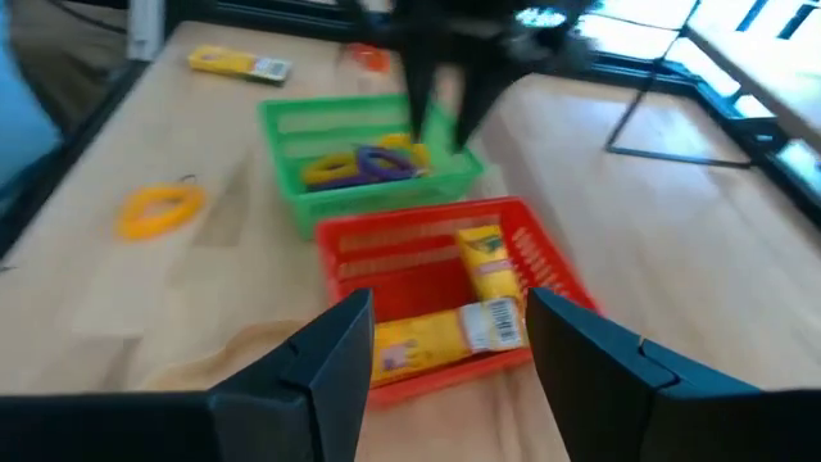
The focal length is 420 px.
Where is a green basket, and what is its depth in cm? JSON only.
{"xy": [314, 128], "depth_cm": 35.2}
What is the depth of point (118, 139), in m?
0.344
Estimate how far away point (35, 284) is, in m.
0.248
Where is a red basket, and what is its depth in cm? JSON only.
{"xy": [389, 250], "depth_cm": 28.5}
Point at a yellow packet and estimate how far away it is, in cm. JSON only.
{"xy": [480, 239], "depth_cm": 28.7}
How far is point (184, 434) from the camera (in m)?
0.035
